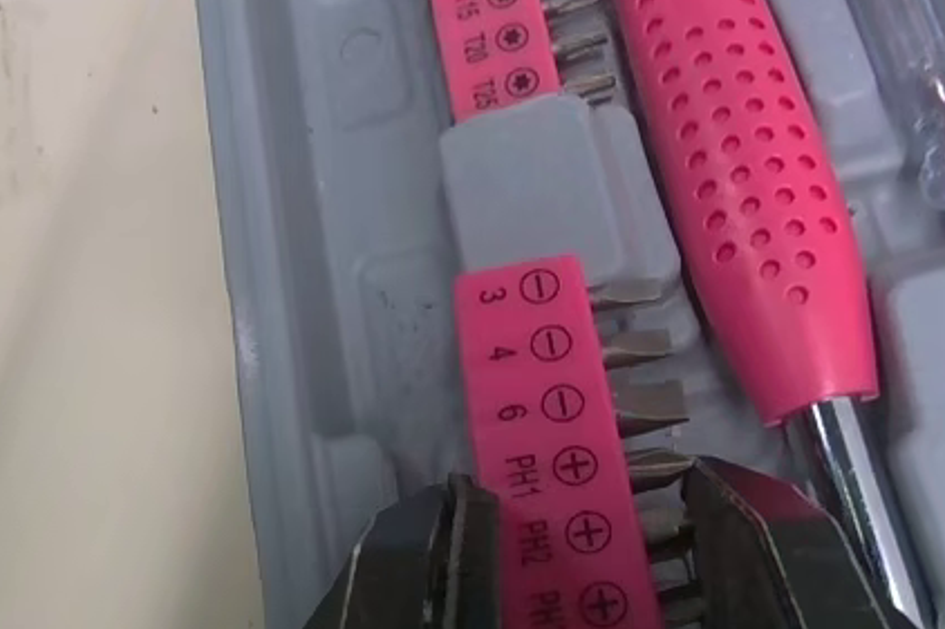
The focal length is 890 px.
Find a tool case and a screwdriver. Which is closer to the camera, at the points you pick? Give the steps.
Tool case: pixel (359, 198), depth ≈ 13.6 cm
Screwdriver: pixel (749, 175), depth ≈ 11.5 cm
Compare the depths: 11.5 < 13.6
Closer: screwdriver
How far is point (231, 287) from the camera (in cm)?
12.2
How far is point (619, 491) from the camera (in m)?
0.099
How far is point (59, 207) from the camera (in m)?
0.158
